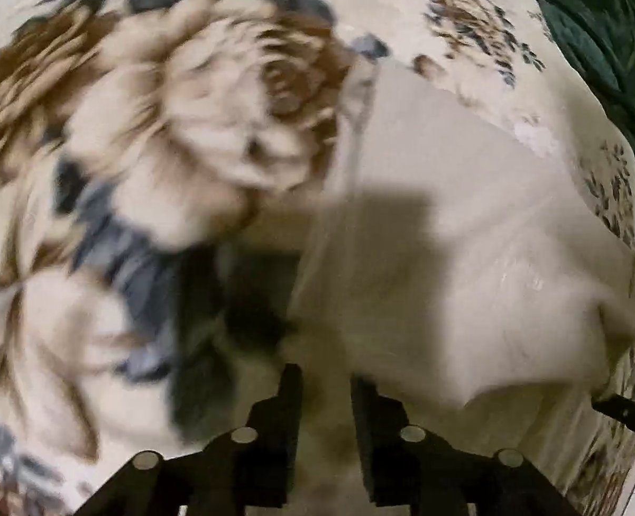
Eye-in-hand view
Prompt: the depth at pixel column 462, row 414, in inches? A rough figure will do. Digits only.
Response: 6

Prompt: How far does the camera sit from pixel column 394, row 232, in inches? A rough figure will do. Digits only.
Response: 6

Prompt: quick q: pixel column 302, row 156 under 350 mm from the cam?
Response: Yes

